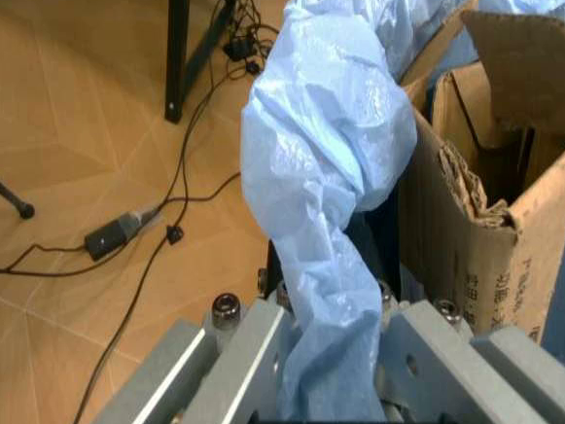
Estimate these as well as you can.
Checking point (92, 397) against point (46, 214), the farther from the camera turns out to be point (46, 214).
Between point (92, 397) and point (123, 171), the distance is 515 mm.
For point (163, 292) versus point (65, 94), the deeper object is point (65, 94).
Point (163, 292) and point (65, 94) sit about 674 mm from each other.
Of point (34, 284) and point (123, 171), the shallower in depth is point (34, 284).
In the real scene, point (34, 284) and point (232, 265) are separated by 489 mm, point to point.
Relative to the camera, point (232, 265) sits at a depth of 957 mm.
